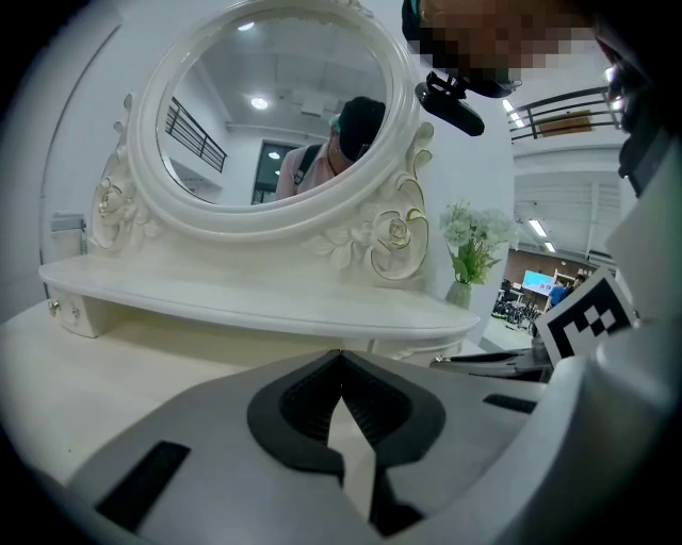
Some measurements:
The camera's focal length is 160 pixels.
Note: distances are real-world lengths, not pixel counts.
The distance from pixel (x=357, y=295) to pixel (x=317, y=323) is 4.0 in.
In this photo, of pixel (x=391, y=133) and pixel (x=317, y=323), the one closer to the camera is pixel (x=317, y=323).
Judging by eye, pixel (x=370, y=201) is 9.4 in from the camera.
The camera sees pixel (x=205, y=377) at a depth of 5.1 in.
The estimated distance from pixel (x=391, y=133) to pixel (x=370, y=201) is 4.9 in.
